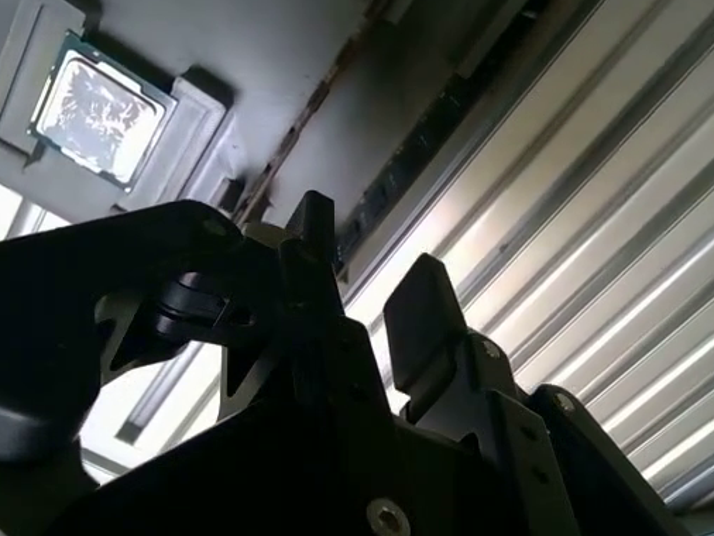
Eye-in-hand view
<question>Which has more distance from the camera: the surface at 555,346 or the surface at 45,67?</question>
<answer>The more distant is the surface at 555,346.</answer>
<question>Which has more distance from the camera: the surface at 17,349 or the surface at 322,182?</question>
<answer>The more distant is the surface at 322,182.</answer>
<question>Which has more distance from the camera: the surface at 34,124 or the surface at 467,305?</question>
<answer>The more distant is the surface at 467,305.</answer>
<question>Please give distance of the surface at 555,346 from the surface at 17,349.</question>
<answer>21.5 cm</answer>
<question>How far into the scene is the surface at 582,371, counting from the camera?</question>
<answer>The camera is 24.5 cm from the surface at 582,371.</answer>
<question>Work out how far the surface at 45,67 is from the surface at 322,182.</question>
<answer>9.3 cm or so.</answer>
<question>How far is the surface at 34,124 to the surface at 467,305?</question>
<answer>Around 16.9 cm.</answer>
